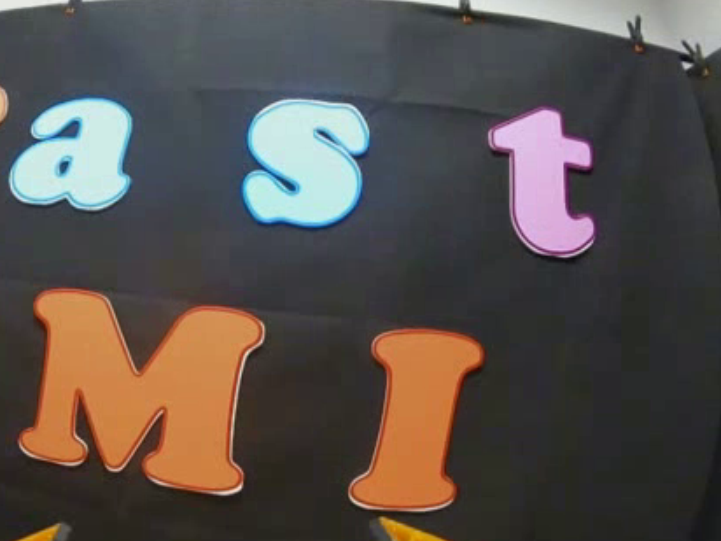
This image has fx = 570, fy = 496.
Which sits closer to the camera, the spot at (445, 522) or the spot at (128, 128), in this frame?

spot at (445, 522)

Please verify whether the lens is less than 500 millimeters from the spot at (343, 302).

no

What is the depth value of the spot at (196, 147)? Give it in mm. Leave out the unit.

862

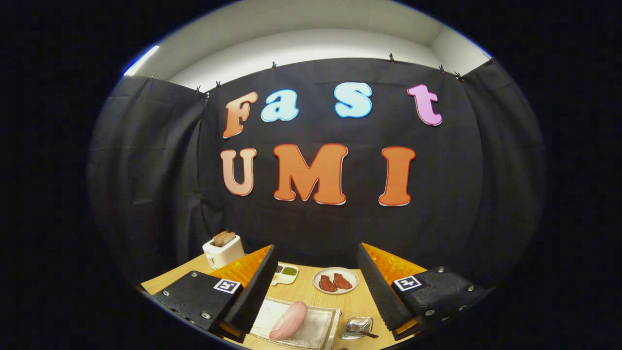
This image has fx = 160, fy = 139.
Which sits closer to the camera, the spot at (323, 137) or the wooden table at (303, 291), in this frame?

wooden table at (303, 291)

Please verify whether the lens is less than 1000 millimeters from the white toaster at (223, 250).

yes

What is the depth value of the spot at (337, 114)? Give it in mm. Leave out the unit.

673

